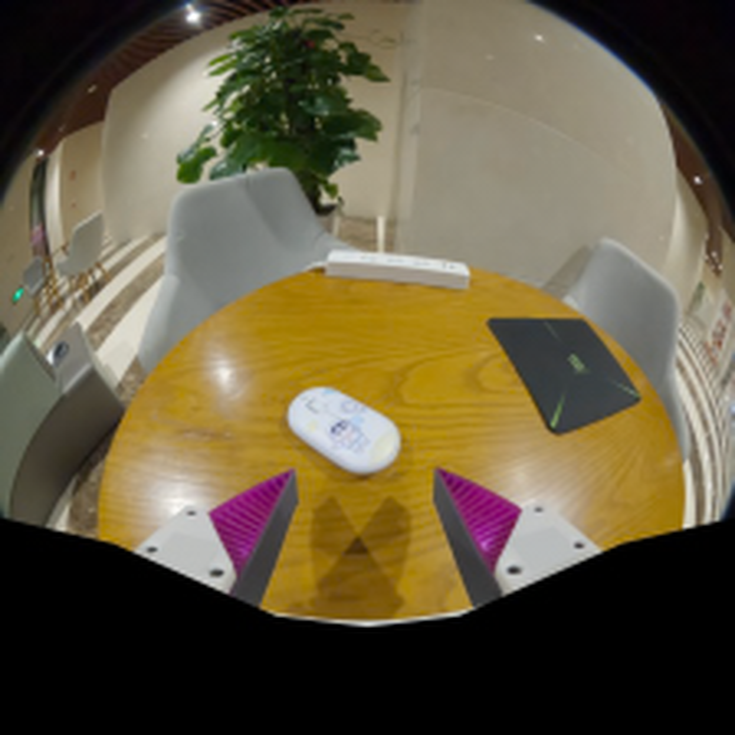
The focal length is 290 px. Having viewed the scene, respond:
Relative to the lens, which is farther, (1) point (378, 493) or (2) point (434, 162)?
(2) point (434, 162)

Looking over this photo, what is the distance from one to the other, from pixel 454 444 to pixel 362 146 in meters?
3.42

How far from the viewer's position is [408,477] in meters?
0.23

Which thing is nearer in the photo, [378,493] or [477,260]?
[378,493]

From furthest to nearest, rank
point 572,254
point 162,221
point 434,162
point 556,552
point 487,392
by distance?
1. point 162,221
2. point 572,254
3. point 434,162
4. point 487,392
5. point 556,552

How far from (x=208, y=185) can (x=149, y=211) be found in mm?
3702

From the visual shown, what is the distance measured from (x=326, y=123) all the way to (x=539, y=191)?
90.5 centimetres

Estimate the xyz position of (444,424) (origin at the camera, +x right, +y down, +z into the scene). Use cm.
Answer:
(7.5, 5.7, 27.0)

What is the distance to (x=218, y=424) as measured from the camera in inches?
10.02

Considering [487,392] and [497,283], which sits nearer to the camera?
[487,392]

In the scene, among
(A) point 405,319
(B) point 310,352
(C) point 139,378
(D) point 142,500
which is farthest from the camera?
(C) point 139,378

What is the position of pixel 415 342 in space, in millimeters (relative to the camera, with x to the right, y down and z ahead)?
(58, -29, 352)

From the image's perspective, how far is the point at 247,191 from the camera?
801mm

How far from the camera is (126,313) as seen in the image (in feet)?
5.42

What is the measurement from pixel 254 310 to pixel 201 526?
353 millimetres

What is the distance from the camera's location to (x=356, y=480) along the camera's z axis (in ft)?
0.75

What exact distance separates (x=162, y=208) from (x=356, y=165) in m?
2.77

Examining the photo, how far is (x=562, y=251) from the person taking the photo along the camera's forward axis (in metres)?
0.83

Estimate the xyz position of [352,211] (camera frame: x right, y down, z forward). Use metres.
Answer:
(-0.185, -1.870, 3.116)

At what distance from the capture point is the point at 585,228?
74.0cm

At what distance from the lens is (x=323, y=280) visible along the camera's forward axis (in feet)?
1.48

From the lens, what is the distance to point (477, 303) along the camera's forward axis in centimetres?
42.8

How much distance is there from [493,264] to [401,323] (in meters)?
0.72
